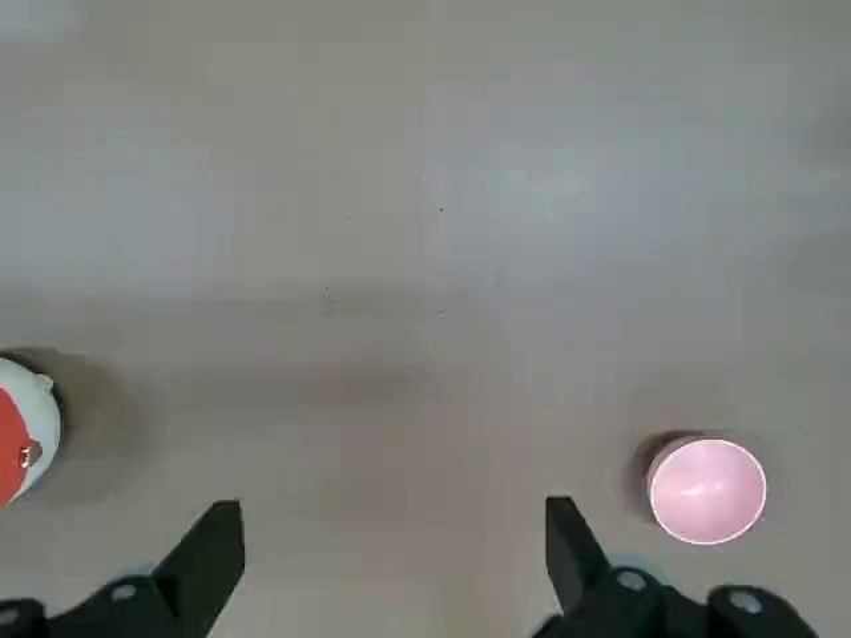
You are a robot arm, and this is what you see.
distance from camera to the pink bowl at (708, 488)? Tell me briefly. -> The pink bowl at (708, 488) is at a depth of 58.5 centimetres.
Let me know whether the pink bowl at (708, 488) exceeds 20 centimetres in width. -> No.
